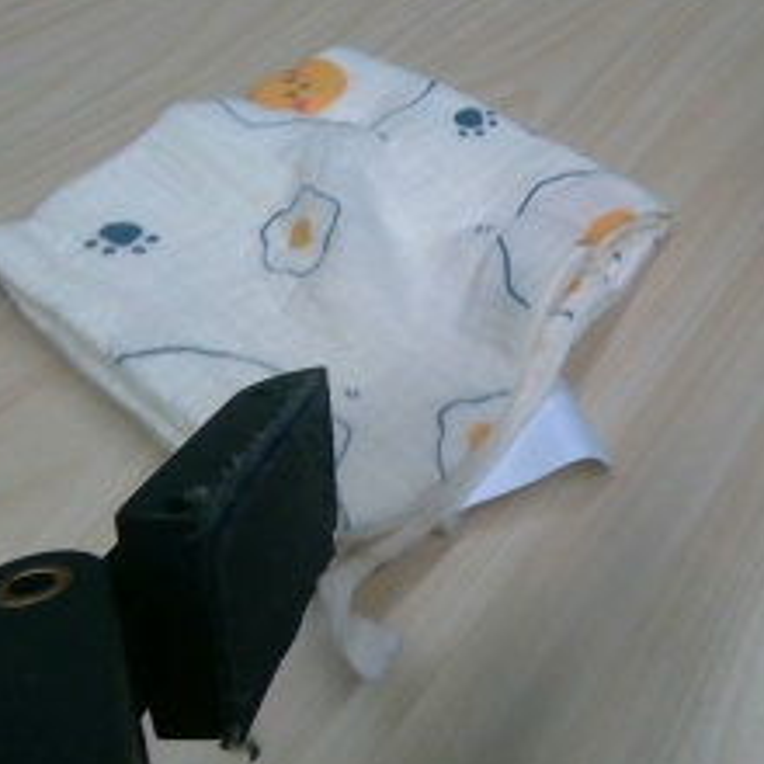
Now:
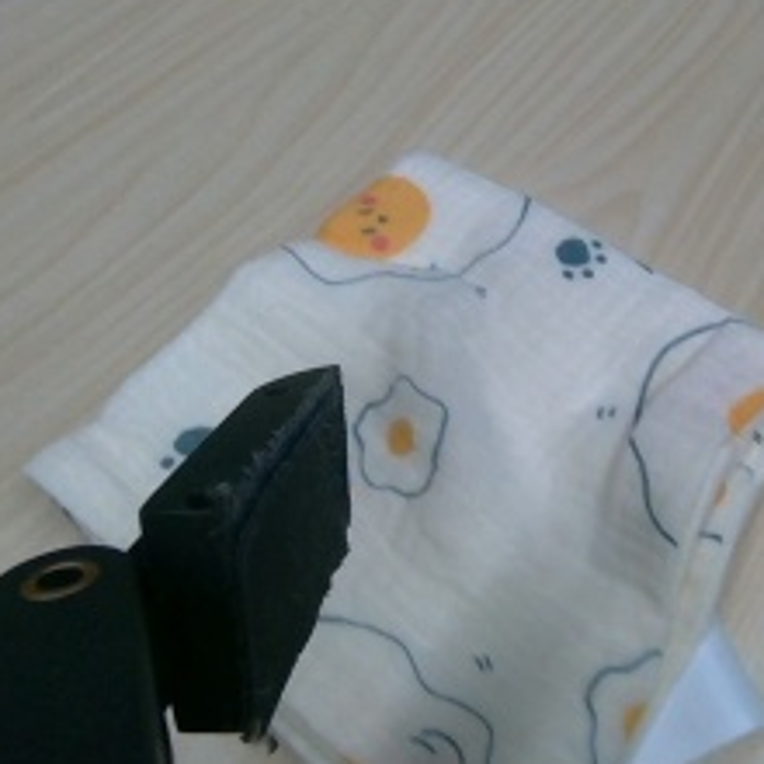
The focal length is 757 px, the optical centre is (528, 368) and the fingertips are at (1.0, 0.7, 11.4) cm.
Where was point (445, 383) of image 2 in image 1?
[340, 187]
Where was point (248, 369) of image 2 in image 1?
[171, 184]
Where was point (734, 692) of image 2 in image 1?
[577, 434]
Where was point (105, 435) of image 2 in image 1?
[38, 226]
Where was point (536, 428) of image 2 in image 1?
[422, 239]
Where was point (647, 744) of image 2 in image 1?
[497, 469]
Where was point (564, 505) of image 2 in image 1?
[439, 291]
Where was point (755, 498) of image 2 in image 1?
[611, 300]
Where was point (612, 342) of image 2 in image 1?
[496, 180]
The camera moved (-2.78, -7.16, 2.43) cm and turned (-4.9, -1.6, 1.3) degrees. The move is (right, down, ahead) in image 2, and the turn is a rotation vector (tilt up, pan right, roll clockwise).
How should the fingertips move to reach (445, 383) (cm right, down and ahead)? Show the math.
Match in image 1: (340, 187)
Lens distortion: small
Without the rotation = (340, 187) rotated by (4.9, 1.6, -1.3) degrees = (353, 123)
Disparity in y = 123 - 383 = -260 px
Pixels from centre = 123 - 368 = -245 px
Depth = (focal length * move down - pixels from centre * move ahead) / disparity = (757 * (-7.16) - (-245) * 2.43) / (-260) = (-5420.12 - (-595.35)) / (-260) = -4824.77 / (-260) = 18.6 cm
Right of the camera = (x - centre x) * depth / focal length = (445 - 528) * 18.6 / 757 = -2.0 cm
Down from the camera = (y - centre y) * depth / focal length = (383 - 368) * 18.6 / 757 = 0.4 cm
From the fingertips = (right, down, depth) - fingertips = (-2.0, 0.4, 18.6) - (1.0, 0.7, 11.4) = (-3.0, -0.3, 7.2) cm
Is that point where the fingertips would close? no
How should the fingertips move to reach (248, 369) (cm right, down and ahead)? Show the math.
Match in image 1: (171, 184)
Lens distortion: small
Without the rotation = (171, 184) rotated by (4.9, 1.6, -1.3) degrees = (183, 125)
Disparity in y = 125 - 369 = -244 px
Pixels from centre = 125 - 368 = -243 px
Depth = (focal length * move down - pixels from centre * move ahead) / disparity = (757 * (-7.16) - (-243) * 2.43) / (-244) = (-5420.12 - (-590.49)) / (-244) = -4829.63 / (-244) = 19.8 cm
Right of the camera = (x - centre x) * depth / focal length = (248 - 528) * 19.8 / 757 = -7.3 cm
Down from the camera = (y - centre y) * depth / focal length = (369 - 368) * 19.8 / 757 = 0.0 cm
From the fingertips = (right, down, depth) - fingertips = (-7.3, 0.0, 19.8) - (1.0, 0.7, 11.4) = (-8.3, -0.7, 8.4) cm
Is that point where the fingertips would close? no
